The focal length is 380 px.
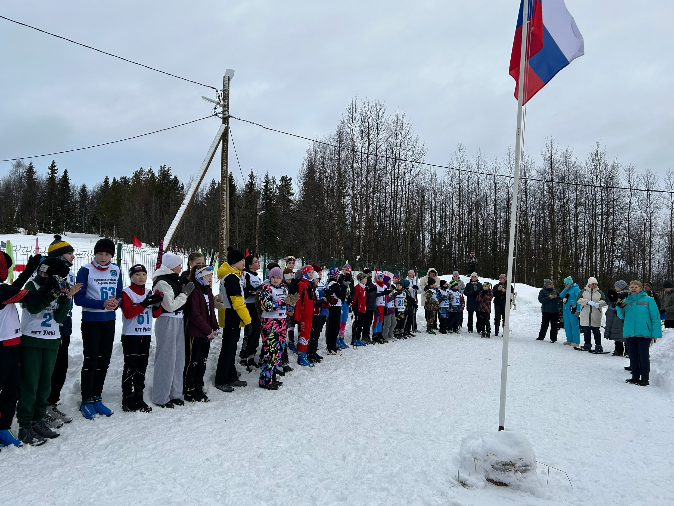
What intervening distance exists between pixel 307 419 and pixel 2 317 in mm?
3423

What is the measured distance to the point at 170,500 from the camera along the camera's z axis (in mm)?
3010

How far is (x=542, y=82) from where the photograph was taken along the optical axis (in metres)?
4.68

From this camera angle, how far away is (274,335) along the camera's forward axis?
6128mm

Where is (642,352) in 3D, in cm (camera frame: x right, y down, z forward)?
(572, 185, 712)

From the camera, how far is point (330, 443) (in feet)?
13.7

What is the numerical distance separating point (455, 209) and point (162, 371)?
46715mm

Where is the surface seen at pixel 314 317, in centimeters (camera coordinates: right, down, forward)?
(-47, 135, 810)

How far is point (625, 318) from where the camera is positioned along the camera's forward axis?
291 inches

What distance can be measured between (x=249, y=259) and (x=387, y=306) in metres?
5.40

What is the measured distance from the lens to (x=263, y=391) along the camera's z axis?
595 cm

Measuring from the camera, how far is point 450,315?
43.9 ft

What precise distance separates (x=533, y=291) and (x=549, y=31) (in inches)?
830

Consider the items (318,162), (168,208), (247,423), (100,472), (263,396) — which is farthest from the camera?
(168,208)

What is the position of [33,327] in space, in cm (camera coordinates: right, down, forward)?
(-322, 79, 411)

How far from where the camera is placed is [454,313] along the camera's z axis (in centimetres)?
1331

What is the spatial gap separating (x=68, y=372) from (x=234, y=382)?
2.28m

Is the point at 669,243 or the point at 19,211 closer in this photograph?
the point at 669,243

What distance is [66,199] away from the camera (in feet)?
204

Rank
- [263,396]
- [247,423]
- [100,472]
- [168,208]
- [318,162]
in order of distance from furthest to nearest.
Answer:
[168,208], [318,162], [263,396], [247,423], [100,472]

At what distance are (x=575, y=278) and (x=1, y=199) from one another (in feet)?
272

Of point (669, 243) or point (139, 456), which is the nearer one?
point (139, 456)

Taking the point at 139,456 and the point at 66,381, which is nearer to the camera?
the point at 139,456
